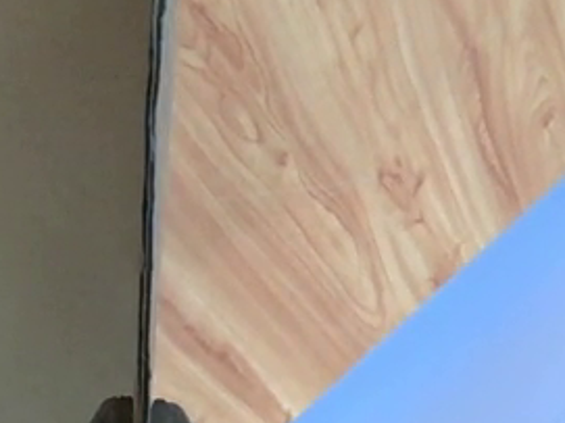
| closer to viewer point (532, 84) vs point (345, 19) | Point (345, 19). |
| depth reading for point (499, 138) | 687mm. |
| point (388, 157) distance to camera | 618mm. |
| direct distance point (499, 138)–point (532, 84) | 43mm. |
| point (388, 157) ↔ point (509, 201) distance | 173mm. |
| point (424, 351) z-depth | 811mm. |
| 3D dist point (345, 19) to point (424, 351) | 382mm. |
